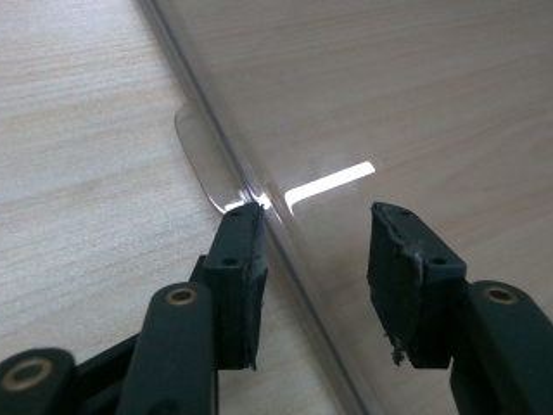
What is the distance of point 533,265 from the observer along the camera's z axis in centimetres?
17.1

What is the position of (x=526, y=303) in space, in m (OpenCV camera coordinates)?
(0.043, 0.016, 0.062)

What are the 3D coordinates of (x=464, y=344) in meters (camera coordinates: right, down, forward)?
(0.035, 0.025, 0.068)

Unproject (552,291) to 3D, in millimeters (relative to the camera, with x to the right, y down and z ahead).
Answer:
(128, 39, 169)

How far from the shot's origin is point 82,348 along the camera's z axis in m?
0.124

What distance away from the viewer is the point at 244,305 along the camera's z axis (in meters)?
0.075

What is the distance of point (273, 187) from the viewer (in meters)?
0.155

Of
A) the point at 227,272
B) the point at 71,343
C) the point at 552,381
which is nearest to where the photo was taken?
the point at 552,381

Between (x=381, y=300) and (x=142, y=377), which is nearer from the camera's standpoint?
(x=142, y=377)

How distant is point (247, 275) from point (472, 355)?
0.044m

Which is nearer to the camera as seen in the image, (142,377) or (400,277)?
(142,377)

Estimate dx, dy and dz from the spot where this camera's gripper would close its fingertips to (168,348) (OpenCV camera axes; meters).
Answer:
(-0.029, 0.013, -0.057)

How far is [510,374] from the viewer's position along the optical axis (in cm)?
5.0

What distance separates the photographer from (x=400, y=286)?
0.081 metres

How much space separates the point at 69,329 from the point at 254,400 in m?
0.066

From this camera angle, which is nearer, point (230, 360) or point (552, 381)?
point (552, 381)

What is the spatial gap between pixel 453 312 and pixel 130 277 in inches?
4.18

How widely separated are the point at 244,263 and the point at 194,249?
65mm

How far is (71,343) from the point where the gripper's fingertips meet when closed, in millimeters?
88

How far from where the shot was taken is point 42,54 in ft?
0.493

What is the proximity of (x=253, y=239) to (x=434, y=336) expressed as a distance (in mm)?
43

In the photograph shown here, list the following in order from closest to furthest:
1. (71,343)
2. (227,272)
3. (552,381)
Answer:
(552,381) → (227,272) → (71,343)

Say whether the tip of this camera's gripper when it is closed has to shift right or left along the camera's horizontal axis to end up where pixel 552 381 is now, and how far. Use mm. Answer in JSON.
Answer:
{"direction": "right", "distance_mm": 23}

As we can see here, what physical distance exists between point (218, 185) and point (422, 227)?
83 mm

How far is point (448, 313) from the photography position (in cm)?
7.2

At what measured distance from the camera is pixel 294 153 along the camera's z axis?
16.5 centimetres
